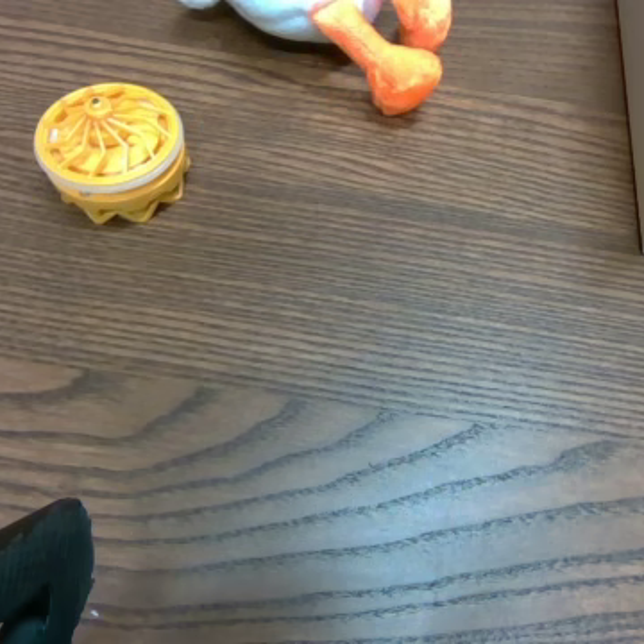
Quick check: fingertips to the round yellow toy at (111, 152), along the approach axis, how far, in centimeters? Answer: That'd be 13.6 cm.
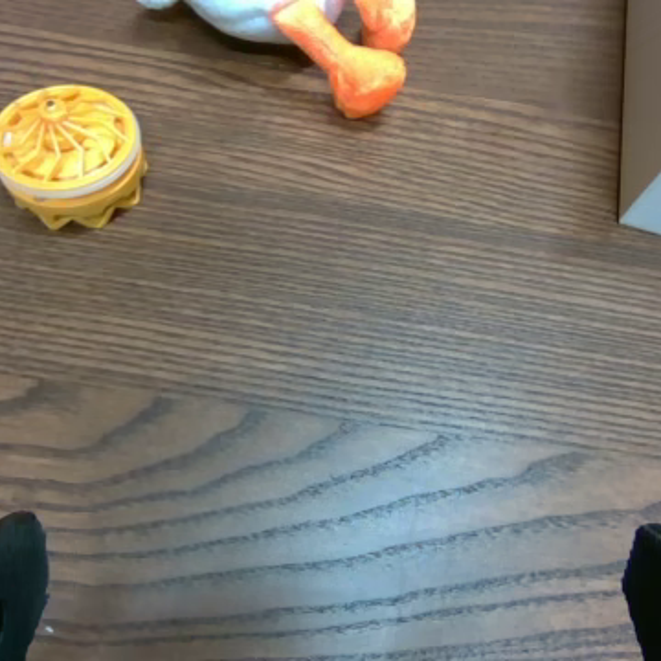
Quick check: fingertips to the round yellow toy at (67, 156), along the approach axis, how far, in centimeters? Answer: That'd be 13.6 cm.
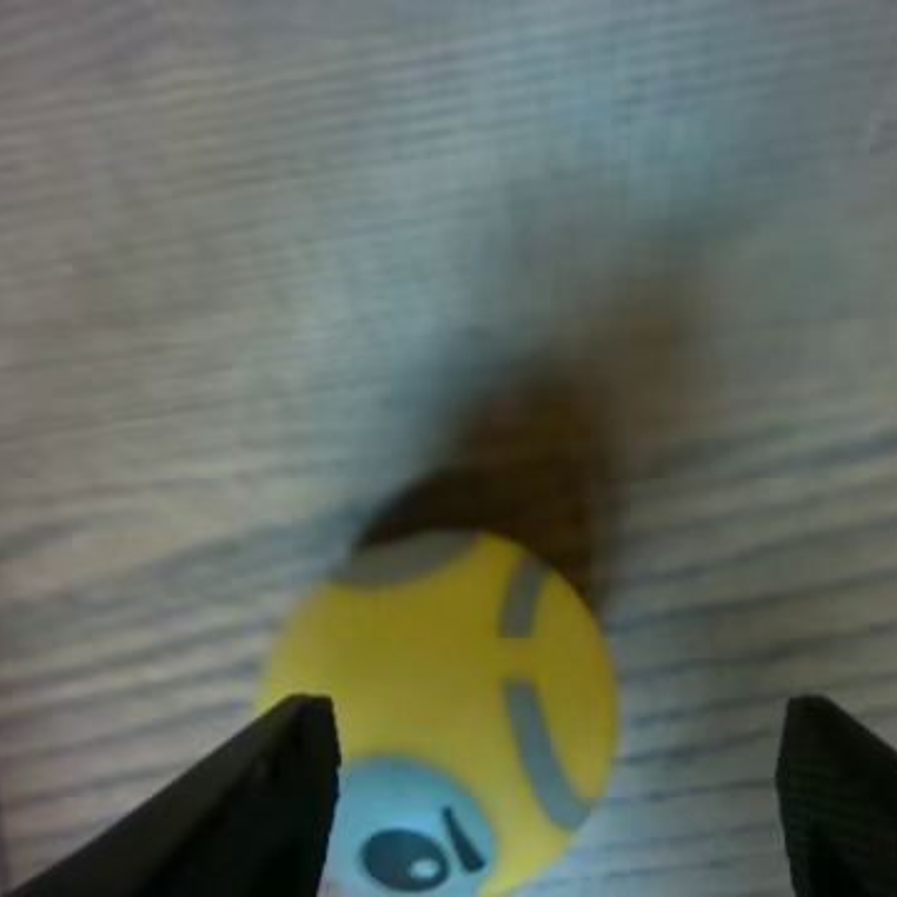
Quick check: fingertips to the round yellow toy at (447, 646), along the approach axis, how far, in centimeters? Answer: That'd be 2.4 cm.
